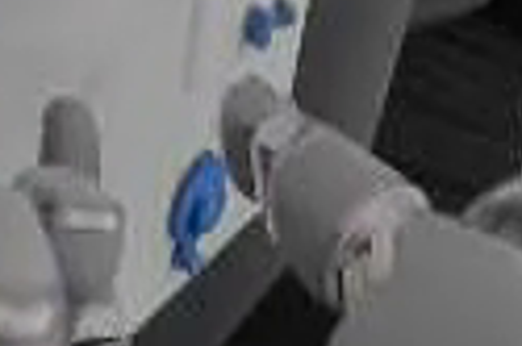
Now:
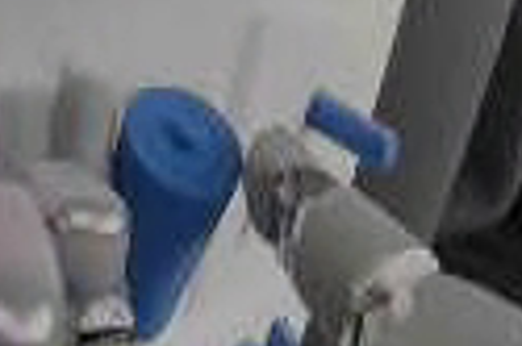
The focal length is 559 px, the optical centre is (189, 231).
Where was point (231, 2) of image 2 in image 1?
out of view
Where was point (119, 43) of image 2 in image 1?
out of view
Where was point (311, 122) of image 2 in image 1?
out of view
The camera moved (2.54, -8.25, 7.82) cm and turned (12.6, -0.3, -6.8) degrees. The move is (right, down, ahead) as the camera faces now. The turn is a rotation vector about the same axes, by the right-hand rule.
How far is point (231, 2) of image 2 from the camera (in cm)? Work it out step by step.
In image 1: out of view, so can't triangulate
Depth by eye ≈ 18.1 cm
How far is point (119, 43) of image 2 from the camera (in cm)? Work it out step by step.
In image 1: out of view, so can't triangulate
Depth by eye ≈ 15.2 cm
